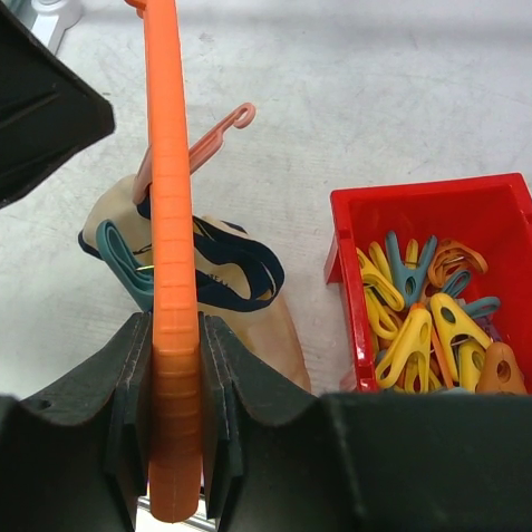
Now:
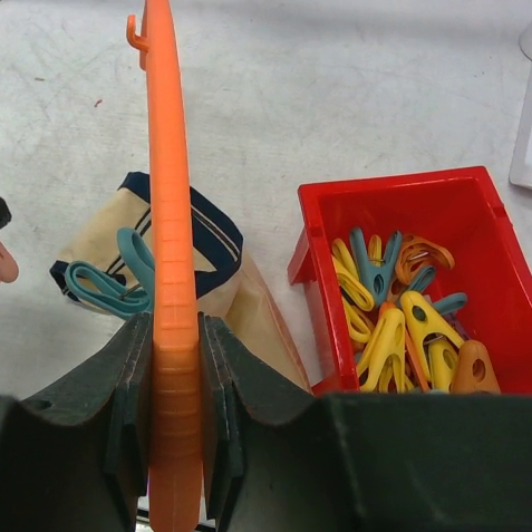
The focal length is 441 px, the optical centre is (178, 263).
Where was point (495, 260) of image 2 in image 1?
[527, 265]
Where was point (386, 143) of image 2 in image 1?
[432, 149]
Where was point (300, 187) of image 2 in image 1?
[332, 192]
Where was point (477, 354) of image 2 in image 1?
[502, 355]
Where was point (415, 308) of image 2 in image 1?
[443, 309]
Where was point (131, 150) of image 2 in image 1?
hidden
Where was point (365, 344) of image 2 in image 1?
[391, 341]
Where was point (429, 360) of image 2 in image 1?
[458, 361]
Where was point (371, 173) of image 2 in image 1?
[415, 179]
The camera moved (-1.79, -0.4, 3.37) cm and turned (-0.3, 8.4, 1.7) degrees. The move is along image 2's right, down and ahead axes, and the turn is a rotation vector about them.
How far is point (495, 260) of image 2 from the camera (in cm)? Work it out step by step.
Match in image 1: (527, 265)
Lens distortion: small
Without the rotation = (527, 265) rotated by (0.3, -8.4, -1.7) degrees = (432, 254)
Parallax in x = 432 - 495 = -63 px
Pixels from centre = 432 - 178 = 254 px
Depth = (focal length * move right - pixels from centre * move ahead) / parallax = (441 * (-1.79) - 254 * 3.37) / (-63) = (-789.39 - 855.98) / (-63) = -1645.37 / (-63) = 26.1 cm
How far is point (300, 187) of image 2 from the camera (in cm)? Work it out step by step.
Match in image 1: (332, 192)
Lens distortion: small
Without the rotation = (332, 192) rotated by (0.3, -8.4, -1.7) degrees = (261, 189)
Parallax in x = 261 - 300 = -39 px
Pixels from centre = 261 - 178 = 83 px
Depth = (focal length * move right - pixels from centre * move ahead) / parallax = (441 * (-1.79) - 83 * 3.37) / (-39) = (-789.39 - 279.71) / (-39) = -1069.1 / (-39) = 27.4 cm
